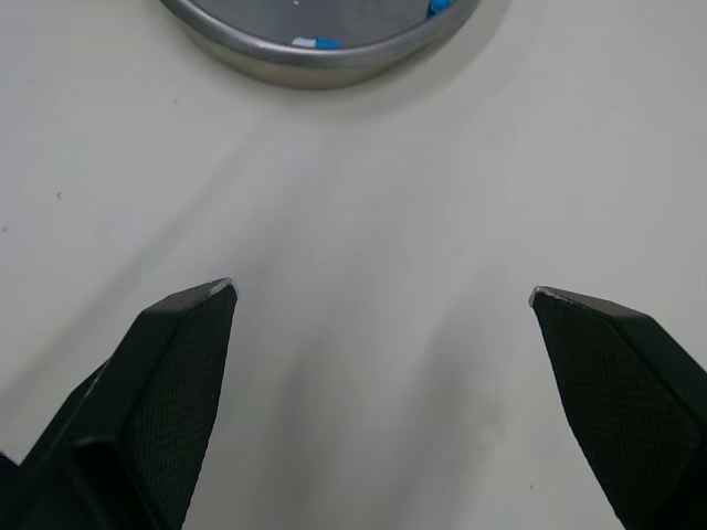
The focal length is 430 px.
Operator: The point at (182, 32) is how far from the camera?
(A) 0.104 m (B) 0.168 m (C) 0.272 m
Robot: B
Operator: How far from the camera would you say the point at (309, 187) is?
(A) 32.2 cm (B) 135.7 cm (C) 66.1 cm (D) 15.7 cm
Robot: D
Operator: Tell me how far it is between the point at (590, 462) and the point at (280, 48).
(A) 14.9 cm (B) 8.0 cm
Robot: A
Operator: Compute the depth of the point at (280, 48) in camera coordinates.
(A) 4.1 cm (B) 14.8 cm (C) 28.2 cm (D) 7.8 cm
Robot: B
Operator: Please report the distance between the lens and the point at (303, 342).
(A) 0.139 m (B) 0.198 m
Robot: A
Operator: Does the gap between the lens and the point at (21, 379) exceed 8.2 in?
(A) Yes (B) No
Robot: B
